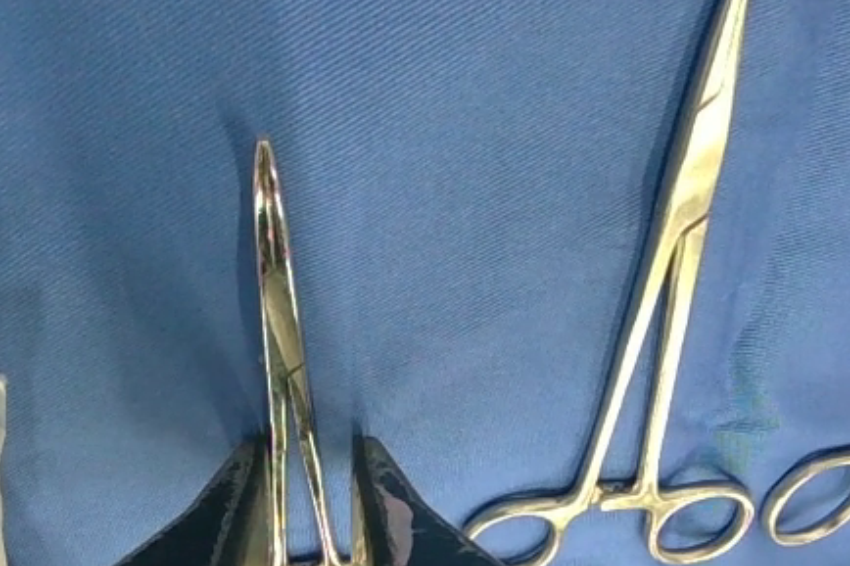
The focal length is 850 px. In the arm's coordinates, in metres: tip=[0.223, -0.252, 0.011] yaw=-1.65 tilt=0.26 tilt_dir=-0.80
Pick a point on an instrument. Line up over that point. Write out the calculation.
Instrument: pixel (670, 259)
Spot straight below the gripper: (307, 457)
Offset right in the picture ≈ 0.056 m
Offset up in the picture ≈ 0.038 m
Picture right, in the arm's axes = (cos(yaw), sin(yaw)) = (cos(-1.65), sin(-1.65)) = (-0.079, -0.997)
Picture up, in the arm's axes = (-sin(yaw), cos(yaw)) = (0.997, -0.079)
Move = offset right × picture right + offset up × picture up = 0.056 × (-0.079, -0.997) + 0.038 × (0.997, -0.079) = (0.033, -0.059) m
New position = tip + move = (0.223, -0.252) + (0.033, -0.059) = (0.256, -0.311) m
Length of the move = √(0.033² + (-0.059)²) = 0.068 m
Lined up before moving (within 0.02 m)? 0.068 ≥ 0.02, so no
